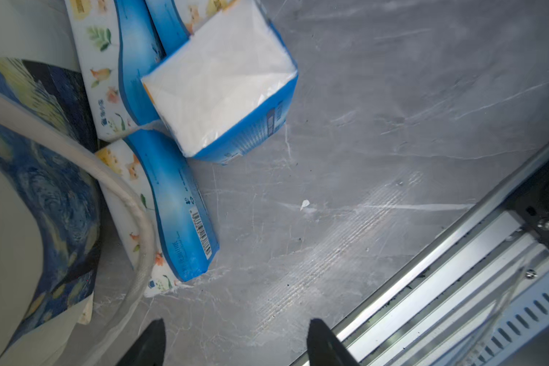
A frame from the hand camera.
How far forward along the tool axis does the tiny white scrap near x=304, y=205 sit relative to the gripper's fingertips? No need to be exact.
19 centimetres
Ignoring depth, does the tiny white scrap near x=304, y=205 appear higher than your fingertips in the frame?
yes
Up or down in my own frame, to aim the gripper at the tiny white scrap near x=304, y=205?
down
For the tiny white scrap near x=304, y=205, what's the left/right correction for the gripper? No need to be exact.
right by 8 centimetres
